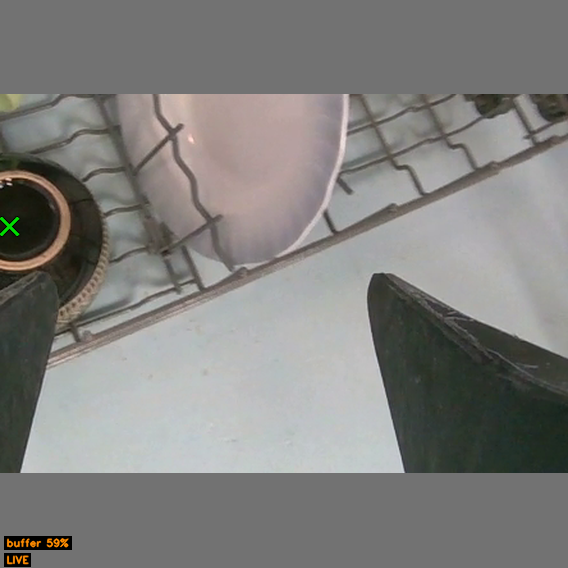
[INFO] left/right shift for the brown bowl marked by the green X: left by 4 inches
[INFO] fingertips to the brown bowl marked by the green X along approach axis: 4 inches
